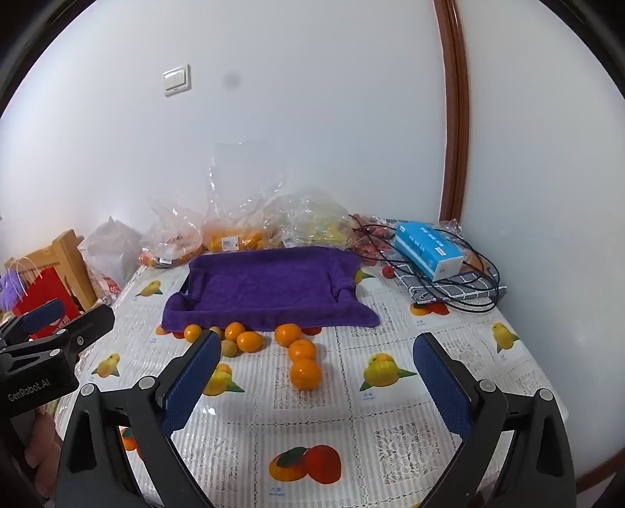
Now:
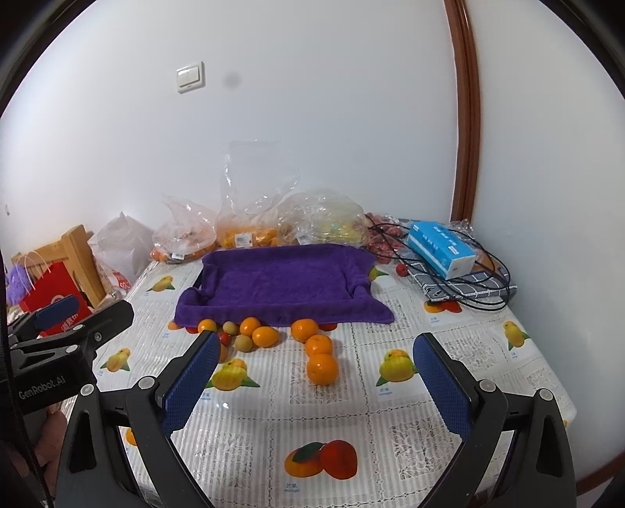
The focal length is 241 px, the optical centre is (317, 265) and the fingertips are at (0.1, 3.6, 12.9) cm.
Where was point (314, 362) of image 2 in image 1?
[297, 368]
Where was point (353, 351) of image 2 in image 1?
[337, 356]
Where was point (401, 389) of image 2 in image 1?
[385, 393]
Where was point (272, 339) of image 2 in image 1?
[257, 344]
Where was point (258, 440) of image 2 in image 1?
[243, 444]
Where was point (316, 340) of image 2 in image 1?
[299, 344]
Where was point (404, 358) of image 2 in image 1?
[388, 362]
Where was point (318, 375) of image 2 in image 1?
[301, 380]
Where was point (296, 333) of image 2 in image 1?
[279, 338]
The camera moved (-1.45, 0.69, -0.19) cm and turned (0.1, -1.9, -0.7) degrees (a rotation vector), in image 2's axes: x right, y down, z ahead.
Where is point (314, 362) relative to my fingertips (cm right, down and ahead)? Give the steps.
In image 1: (297, 368)
Lens distortion: too large to triangulate
Depth by eye ~ 29.4 cm
Right of the camera ~ -0.4 cm
Down from the camera ~ 12.5 cm
Offset = (right, down, depth) - fingertips = (-0.4, 12.5, 29.4) - (0.1, 3.6, 12.9) = (-0.5, 8.9, 16.5) cm
If I closed now, would that point be between the fingertips? no
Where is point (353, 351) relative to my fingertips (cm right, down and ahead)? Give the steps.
In image 1: (337, 356)
Lens distortion: small
Without the rotation = (337, 356) rotated by (-0.1, 1.9, 0.7) degrees = (344, 357)
Parallax in x = 344 - 353 = -9 px, too small to triangulate
Depth by eye ~ 34.6 cm
Right of the camera ~ 5.5 cm
Down from the camera ~ 13.0 cm
Offset = (right, down, depth) - fingertips = (5.5, 13.0, 34.6) - (0.1, 3.6, 12.9) = (5.4, 9.4, 21.7) cm
If I closed now, would that point be between the fingertips? no
